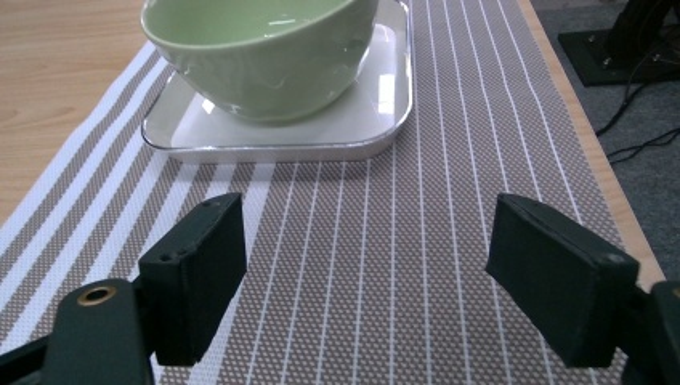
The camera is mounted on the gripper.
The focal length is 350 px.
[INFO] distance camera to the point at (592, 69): 116.0 cm
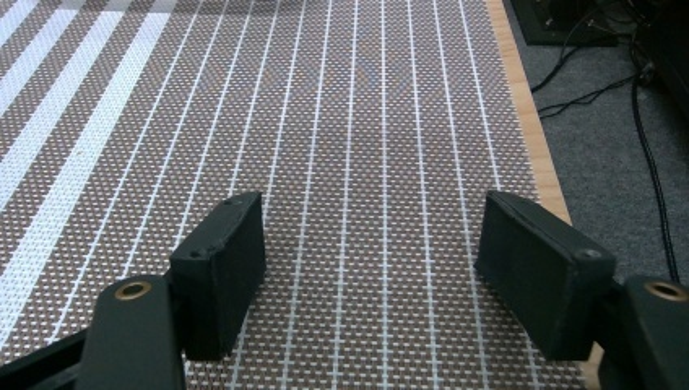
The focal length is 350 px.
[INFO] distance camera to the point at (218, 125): 13.3 cm
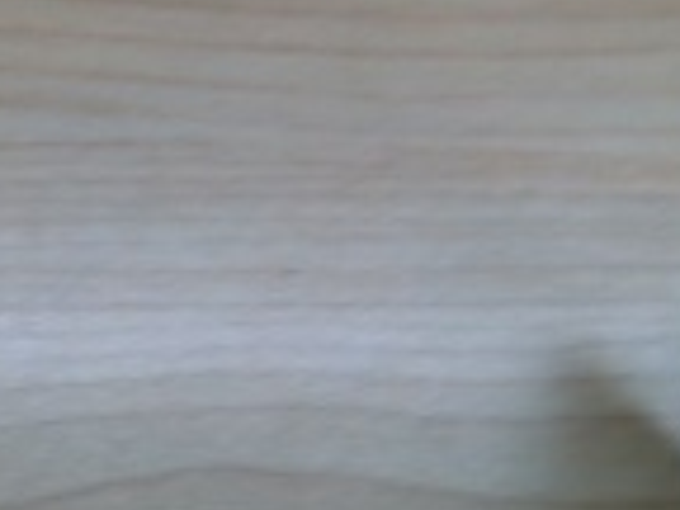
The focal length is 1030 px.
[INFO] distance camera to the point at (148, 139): 11.2 cm
